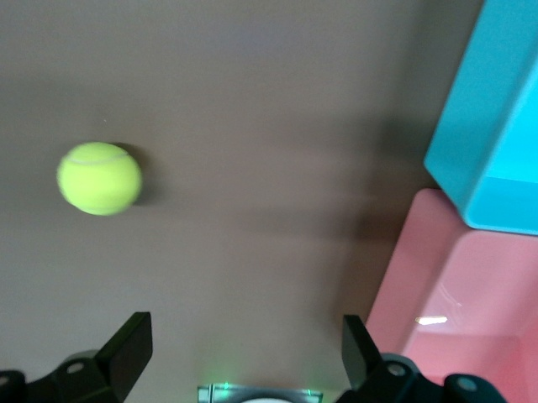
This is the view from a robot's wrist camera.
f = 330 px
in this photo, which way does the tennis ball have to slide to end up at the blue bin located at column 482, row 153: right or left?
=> Right
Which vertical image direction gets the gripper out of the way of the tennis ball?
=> Down
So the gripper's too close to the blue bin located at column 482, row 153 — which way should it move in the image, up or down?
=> Down
